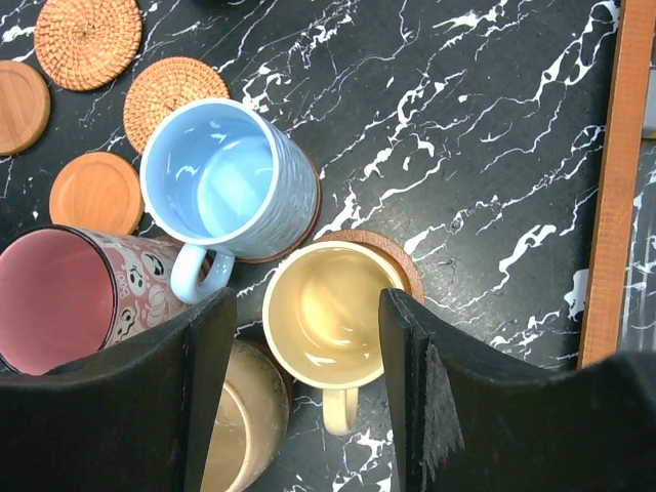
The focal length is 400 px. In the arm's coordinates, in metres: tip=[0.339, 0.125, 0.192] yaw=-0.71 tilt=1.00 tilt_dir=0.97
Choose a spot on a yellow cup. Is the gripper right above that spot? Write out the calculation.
Yellow cup: pixel (328, 309)
Going straight down, the gripper lands at: (347, 294)
Gap right in the picture ≈ -0.014 m
Gap up in the picture ≈ -0.011 m
Picture right, in the arm's axes = (cos(yaw), sin(yaw)) = (cos(-0.71), sin(-0.71)) = (0.758, -0.652)
Picture up, in the arm's axes = (-sin(yaw), cos(yaw)) = (0.652, 0.758)
Move = gap right × picture right + gap up × picture up = -0.014 × (0.758, -0.652) + (-0.011) × (0.652, 0.758) = (-0.018, 0.001) m
Goal = tip + move = (0.339, 0.125) + (-0.018, 0.001) = (0.321, 0.126) m
Distance to move = √((-0.018)² + 0.001²) = 0.018 m
Lined up (within 0.02 m)? 0.018 < 0.02, so yes
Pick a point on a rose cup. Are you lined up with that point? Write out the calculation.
Rose cup: pixel (56, 297)
Going straight down, the gripper lands at: (347, 294)
Gap right in the picture ≈ -0.181 m
Gap up in the picture ≈ -0.003 m
Picture right, in the arm's axes = (cos(yaw), sin(yaw)) = (cos(-0.71), sin(-0.71)) = (0.758, -0.652)
Picture up, in the arm's axes = (-sin(yaw), cos(yaw)) = (0.652, 0.758)
Move = gap right × picture right + gap up × picture up = -0.181 × (0.758, -0.652) + (-0.003) × (0.652, 0.758) = (-0.139, 0.116) m
Goal = tip + move = (0.339, 0.125) + (-0.139, 0.116) = (0.200, 0.241) m
Distance to move = √((-0.139)² + 0.116²) = 0.181 m
Lined up (within 0.02 m)? 0.181 ≥ 0.02, so no
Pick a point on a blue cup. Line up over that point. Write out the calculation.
Blue cup: pixel (231, 174)
Going straight down, the gripper lands at: (347, 294)
Gap right in the picture ≈ -0.092 m
Gap up in the picture ≈ 0.095 m
Picture right, in the arm's axes = (cos(yaw), sin(yaw)) = (cos(-0.71), sin(-0.71)) = (0.758, -0.652)
Picture up, in the arm's axes = (-sin(yaw), cos(yaw)) = (0.652, 0.758)
Move = gap right × picture right + gap up × picture up = -0.092 × (0.758, -0.652) + 0.095 × (0.652, 0.758) = (-0.008, 0.132) m
Goal = tip + move = (0.339, 0.125) + (-0.008, 0.132) = (0.331, 0.257) m
Distance to move = √((-0.008)² + 0.132²) = 0.132 m
Lined up to begin with (within 0.02 m)? 0.132 ≥ 0.02, so no
